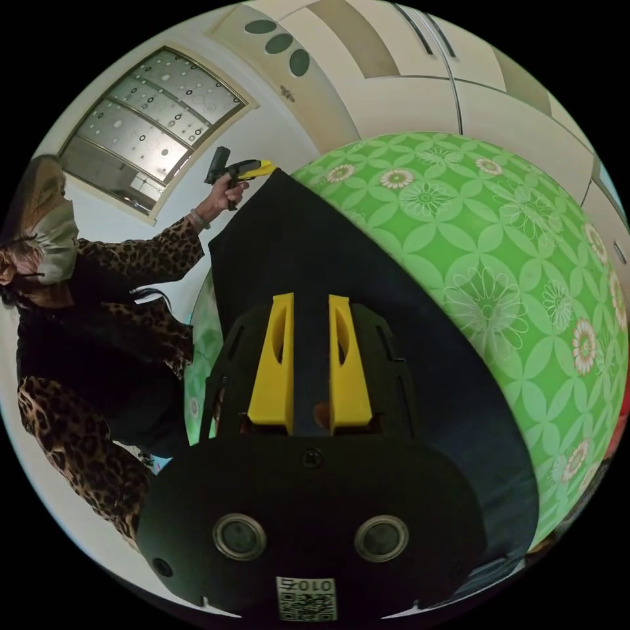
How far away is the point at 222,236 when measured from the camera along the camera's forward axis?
460 millimetres

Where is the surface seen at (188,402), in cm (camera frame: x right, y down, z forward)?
(-36.9, 22.9, 42.5)

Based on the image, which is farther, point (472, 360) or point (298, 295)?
point (298, 295)

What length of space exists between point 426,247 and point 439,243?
19 mm

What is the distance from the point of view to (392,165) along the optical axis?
26.4 centimetres

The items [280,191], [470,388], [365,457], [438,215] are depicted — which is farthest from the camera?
[280,191]

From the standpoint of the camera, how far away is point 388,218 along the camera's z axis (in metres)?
0.25

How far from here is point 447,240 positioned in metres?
0.20

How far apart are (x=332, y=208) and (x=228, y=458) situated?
343mm

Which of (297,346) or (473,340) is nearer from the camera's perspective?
(473,340)

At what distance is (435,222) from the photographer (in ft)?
0.69

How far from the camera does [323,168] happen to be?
356 millimetres

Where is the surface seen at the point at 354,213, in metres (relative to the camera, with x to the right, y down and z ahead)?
(0.066, -0.187, 0.280)

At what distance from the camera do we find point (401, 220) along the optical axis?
0.24 m

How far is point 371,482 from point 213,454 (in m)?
0.05

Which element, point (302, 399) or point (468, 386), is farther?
point (302, 399)

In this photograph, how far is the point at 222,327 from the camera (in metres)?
0.37

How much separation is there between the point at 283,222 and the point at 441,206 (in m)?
0.28

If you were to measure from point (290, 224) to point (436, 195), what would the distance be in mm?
265

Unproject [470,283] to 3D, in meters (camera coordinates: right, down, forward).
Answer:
(0.189, -0.048, 0.175)

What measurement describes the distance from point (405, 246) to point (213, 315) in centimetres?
43.7

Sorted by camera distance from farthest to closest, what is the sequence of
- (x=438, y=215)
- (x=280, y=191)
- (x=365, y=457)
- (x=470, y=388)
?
(x=280, y=191) → (x=438, y=215) → (x=470, y=388) → (x=365, y=457)

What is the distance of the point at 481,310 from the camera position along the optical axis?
0.16m
